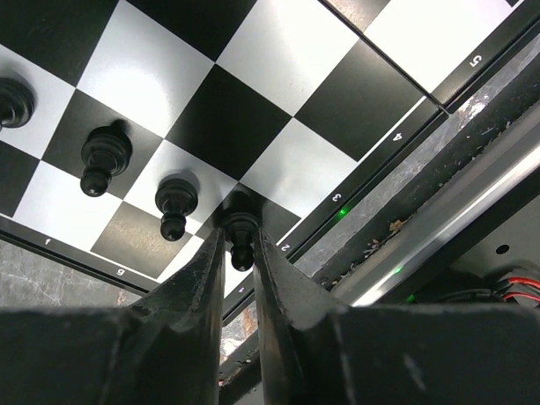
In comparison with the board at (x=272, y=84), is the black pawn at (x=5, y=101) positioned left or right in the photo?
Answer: Left.
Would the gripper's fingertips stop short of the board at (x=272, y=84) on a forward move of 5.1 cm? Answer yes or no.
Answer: No.
